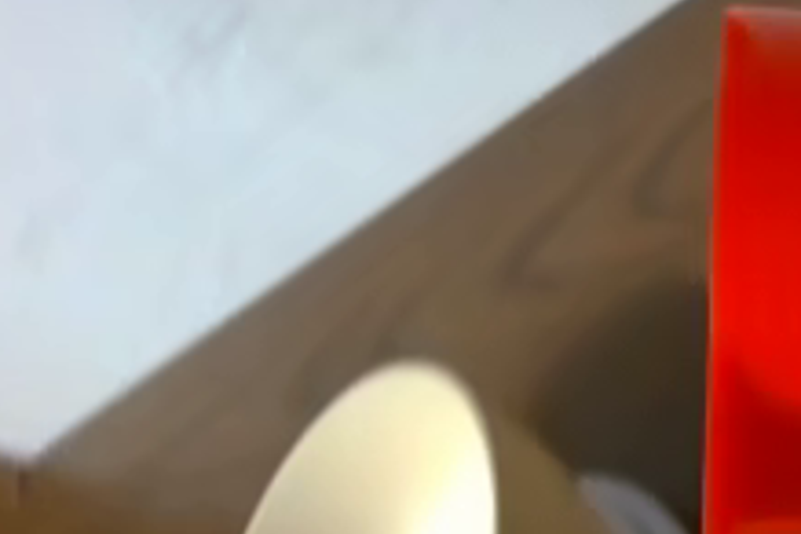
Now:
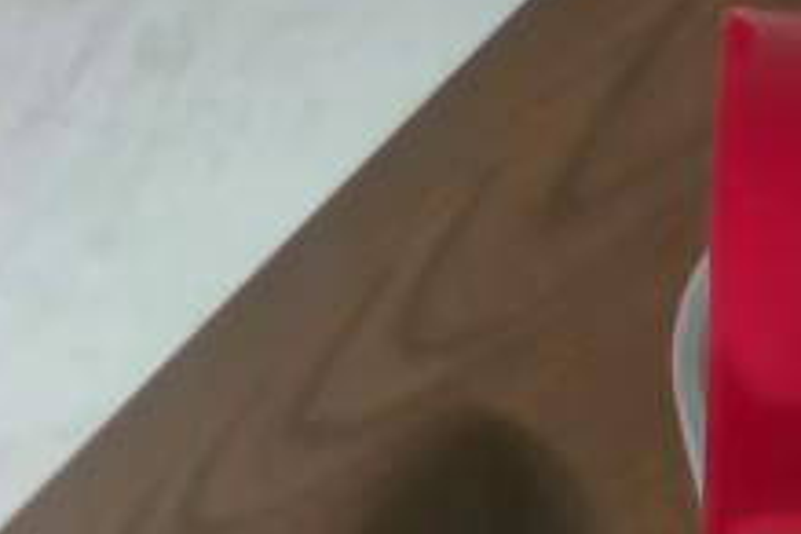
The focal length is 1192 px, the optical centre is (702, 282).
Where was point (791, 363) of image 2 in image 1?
moved
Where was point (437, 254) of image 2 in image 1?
[689, 124]
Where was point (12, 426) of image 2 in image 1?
[246, 230]
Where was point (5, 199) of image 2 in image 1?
out of view
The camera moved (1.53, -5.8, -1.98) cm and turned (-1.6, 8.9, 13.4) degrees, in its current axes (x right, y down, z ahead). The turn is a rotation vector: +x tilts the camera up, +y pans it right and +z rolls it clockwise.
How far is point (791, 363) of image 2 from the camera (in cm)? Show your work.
In image 1: it moved, so can't triangulate
Estimated depth ≈ 9.1 cm
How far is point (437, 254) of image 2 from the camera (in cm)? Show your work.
In image 1: (689, 124)
Lens distortion: small
Corrected for the turn = (689, 124) rotated by (1.6, -8.9, -13.4) degrees = (462, 117)
Parallax in y = 117 - 254 = -137 px
Pixels from centre = 117 - 282 = -165 px
Depth = (focal length × move down - pixels from centre × move ahead) / parallax = (1192 × (-5.8) - (-165) × (-1.98)) / (-137) = (-6913.6 - 326.7) / (-137) = -7240.3 / (-137) = 52.8 cm
